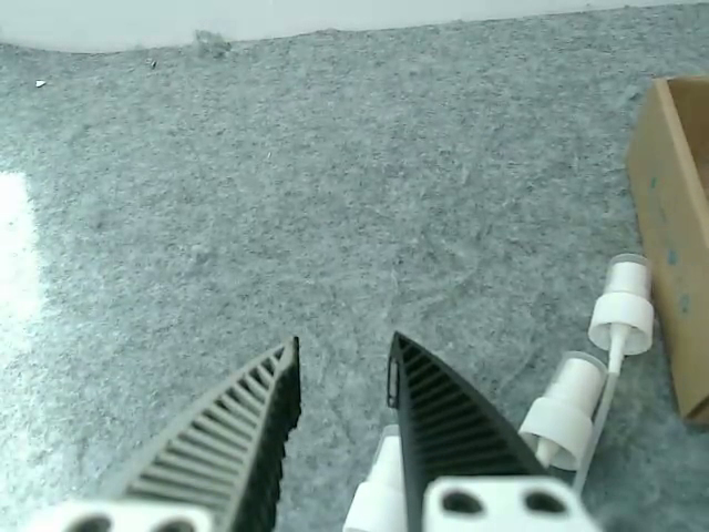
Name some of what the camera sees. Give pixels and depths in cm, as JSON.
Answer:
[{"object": "loose white spray tops", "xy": [620, 315], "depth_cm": 23.0}, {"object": "grey carpeted bench", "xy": [332, 166], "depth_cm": 36.5}]

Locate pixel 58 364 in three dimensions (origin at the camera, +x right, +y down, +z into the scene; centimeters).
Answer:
(-16.8, 5.3, 28.5)

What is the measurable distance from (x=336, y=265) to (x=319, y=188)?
7.1 cm

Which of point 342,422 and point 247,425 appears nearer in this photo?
point 247,425

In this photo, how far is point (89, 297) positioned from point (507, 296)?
0.26 metres

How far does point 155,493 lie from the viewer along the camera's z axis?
7.7cm

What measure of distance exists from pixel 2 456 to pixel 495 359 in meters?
0.26

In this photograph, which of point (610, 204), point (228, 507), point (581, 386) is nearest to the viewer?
point (228, 507)

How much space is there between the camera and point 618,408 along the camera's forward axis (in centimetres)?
22.9

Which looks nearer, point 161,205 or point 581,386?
point 581,386

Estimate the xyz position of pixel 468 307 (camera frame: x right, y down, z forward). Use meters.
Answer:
(0.064, 0.021, 0.280)

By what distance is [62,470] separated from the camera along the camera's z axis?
0.25 m

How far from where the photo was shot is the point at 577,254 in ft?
0.96

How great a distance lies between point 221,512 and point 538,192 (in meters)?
0.30

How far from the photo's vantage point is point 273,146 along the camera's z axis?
388 mm

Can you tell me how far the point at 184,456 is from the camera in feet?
0.28

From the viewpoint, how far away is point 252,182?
366 millimetres

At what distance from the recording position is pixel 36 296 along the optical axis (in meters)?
0.32
